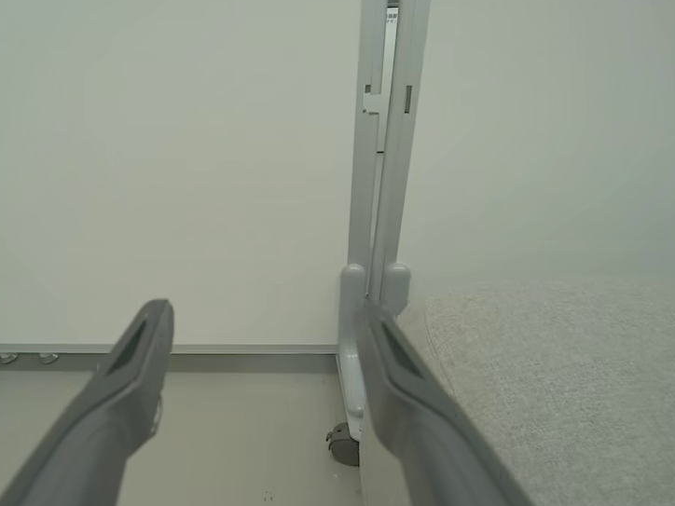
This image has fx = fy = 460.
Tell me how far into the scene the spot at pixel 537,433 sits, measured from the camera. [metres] 0.301
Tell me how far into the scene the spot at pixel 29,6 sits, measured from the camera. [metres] 0.537
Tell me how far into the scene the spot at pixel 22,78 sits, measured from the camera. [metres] 0.569
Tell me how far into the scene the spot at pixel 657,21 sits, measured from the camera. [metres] 0.648
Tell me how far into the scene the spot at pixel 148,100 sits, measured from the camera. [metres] 0.607
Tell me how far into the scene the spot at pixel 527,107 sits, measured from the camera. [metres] 0.675
